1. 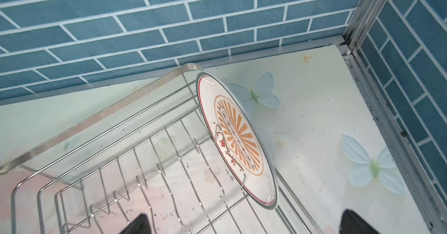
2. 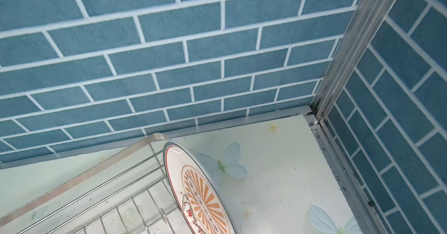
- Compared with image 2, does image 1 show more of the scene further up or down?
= down
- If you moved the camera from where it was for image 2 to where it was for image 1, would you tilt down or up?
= down
